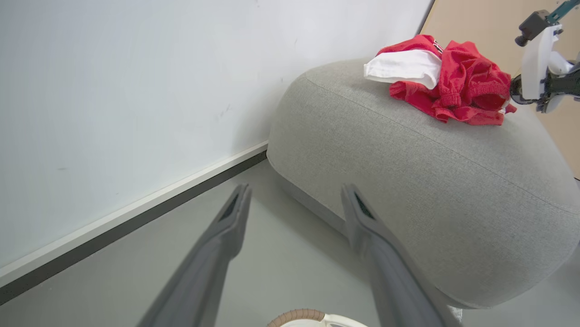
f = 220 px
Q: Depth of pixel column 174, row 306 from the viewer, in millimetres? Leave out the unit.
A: 54
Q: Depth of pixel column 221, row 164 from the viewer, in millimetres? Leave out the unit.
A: 575
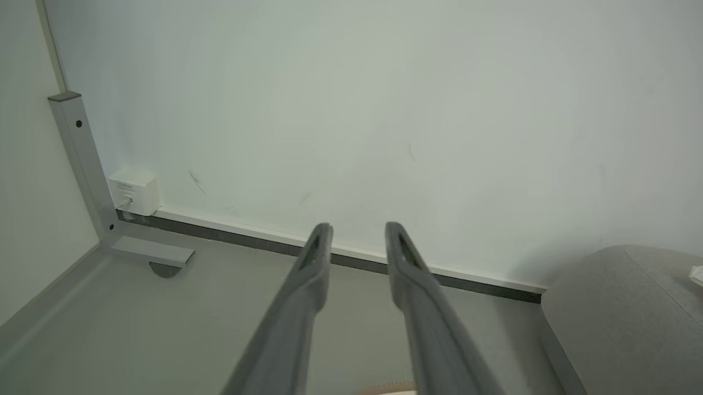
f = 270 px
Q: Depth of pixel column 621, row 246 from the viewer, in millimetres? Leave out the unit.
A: 529
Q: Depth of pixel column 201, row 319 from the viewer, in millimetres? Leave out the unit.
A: 543
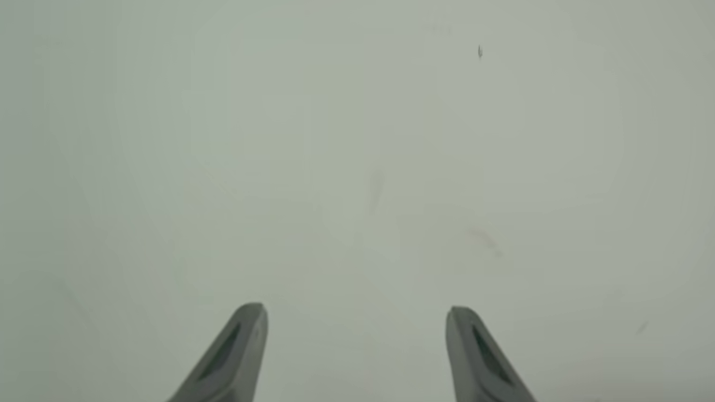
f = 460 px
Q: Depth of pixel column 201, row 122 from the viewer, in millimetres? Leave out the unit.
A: 414
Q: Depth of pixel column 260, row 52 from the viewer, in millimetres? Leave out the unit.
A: 401
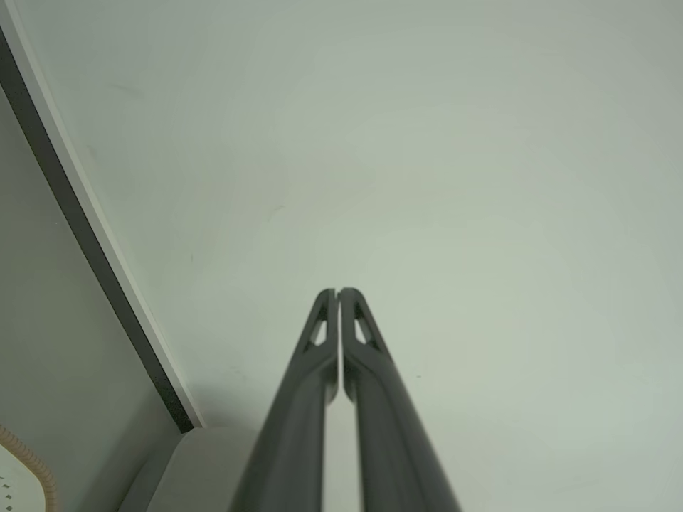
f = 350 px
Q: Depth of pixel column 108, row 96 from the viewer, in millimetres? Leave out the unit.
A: 495
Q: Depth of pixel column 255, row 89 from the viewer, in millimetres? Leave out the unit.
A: 489
